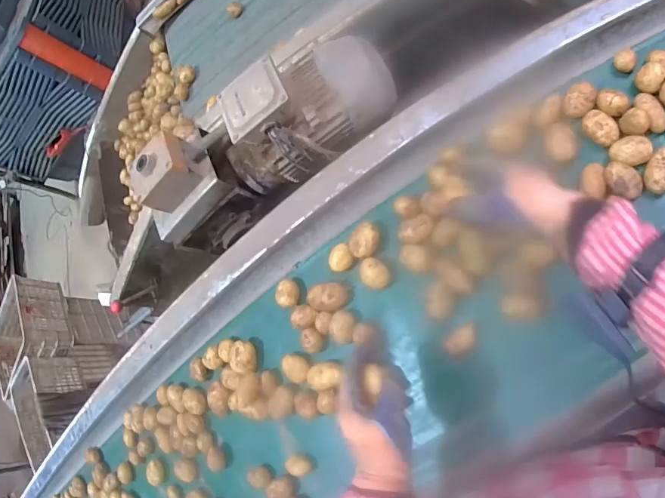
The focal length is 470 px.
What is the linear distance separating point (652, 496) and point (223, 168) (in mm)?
637

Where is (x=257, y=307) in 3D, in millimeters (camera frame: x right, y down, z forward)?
(-118, 85, 704)

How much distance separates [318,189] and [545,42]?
1.165 feet

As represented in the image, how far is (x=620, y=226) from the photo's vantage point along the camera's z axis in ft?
1.033

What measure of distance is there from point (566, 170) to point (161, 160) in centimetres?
51.3

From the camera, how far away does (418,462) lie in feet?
1.870

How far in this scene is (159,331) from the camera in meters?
0.752

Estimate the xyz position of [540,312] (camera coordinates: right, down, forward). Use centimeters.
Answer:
(23.6, 7.3, 49.1)

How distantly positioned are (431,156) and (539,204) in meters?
0.221

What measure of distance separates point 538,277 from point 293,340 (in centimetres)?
34.7

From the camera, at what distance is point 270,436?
2.174ft

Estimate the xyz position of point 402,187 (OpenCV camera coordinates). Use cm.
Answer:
(9.3, -8.3, 62.0)

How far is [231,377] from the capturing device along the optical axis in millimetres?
684

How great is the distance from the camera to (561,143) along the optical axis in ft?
1.671

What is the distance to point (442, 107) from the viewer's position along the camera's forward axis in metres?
0.565

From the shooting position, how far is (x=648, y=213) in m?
0.481

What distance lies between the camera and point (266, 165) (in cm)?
62.6
